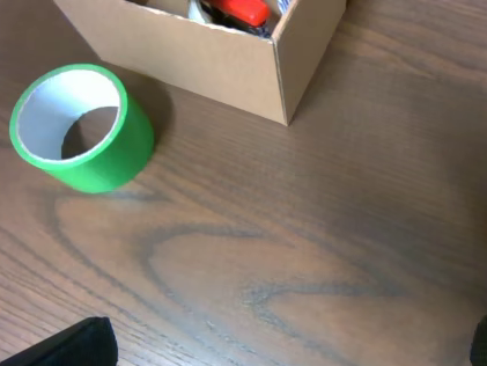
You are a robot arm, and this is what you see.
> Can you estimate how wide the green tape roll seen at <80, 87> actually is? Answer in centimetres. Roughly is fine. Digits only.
10
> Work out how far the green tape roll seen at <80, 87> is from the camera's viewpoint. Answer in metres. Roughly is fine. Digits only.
0.30
